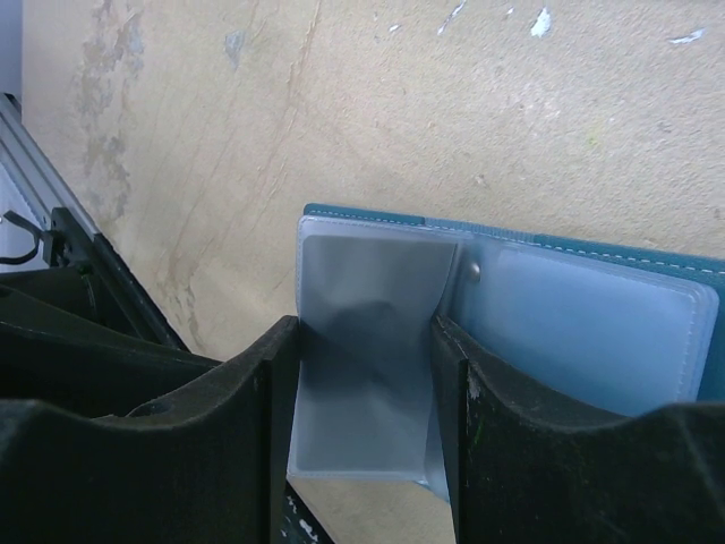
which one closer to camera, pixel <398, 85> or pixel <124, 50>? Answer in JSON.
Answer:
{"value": "pixel <398, 85>"}
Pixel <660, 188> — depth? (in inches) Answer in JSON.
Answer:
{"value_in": 4.4}
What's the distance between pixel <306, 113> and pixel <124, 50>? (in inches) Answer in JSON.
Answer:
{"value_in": 7.4}
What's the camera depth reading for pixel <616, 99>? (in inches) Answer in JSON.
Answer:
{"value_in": 4.5}
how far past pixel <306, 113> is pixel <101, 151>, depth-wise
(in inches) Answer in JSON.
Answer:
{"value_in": 5.8}
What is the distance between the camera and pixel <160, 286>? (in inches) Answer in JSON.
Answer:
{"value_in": 11.8}
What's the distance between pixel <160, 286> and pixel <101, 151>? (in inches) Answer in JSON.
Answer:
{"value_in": 4.9}
